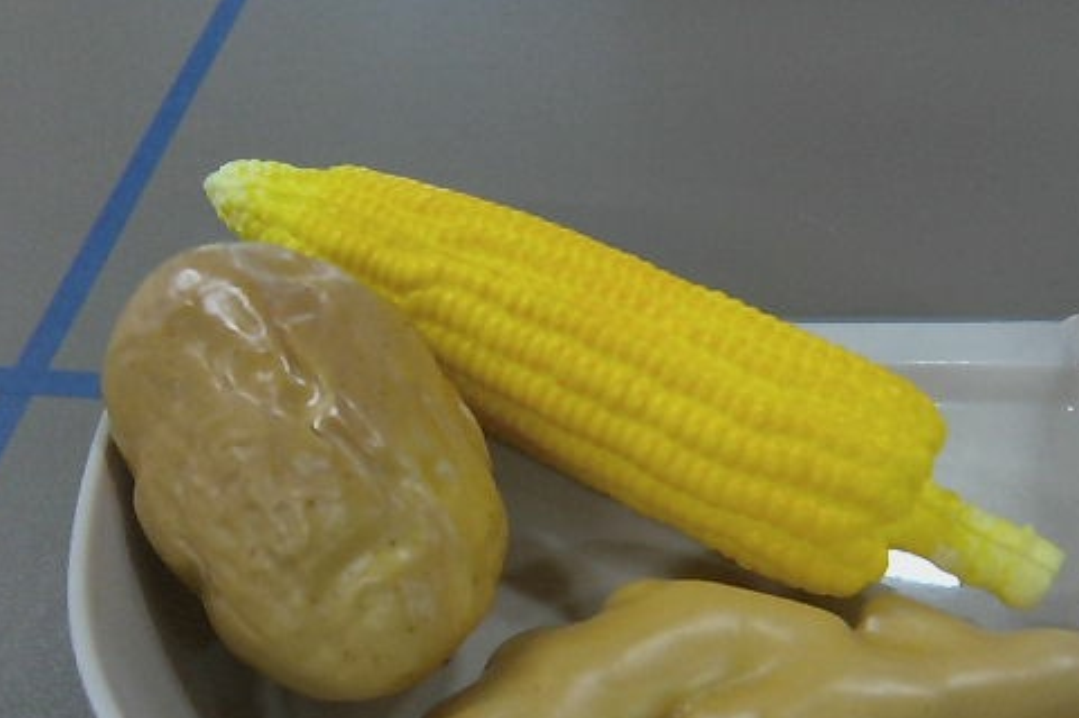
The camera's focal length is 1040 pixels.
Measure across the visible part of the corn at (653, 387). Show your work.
Real span ≈ 20.7 cm
Endpoints: (221, 171), (1049, 585)
Span in the image = sqrt((1049 - 221)^2 + (585 - 171)^2) = 926 px
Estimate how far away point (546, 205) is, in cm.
35.2
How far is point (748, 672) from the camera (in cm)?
17.2
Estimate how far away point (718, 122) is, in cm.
38.0
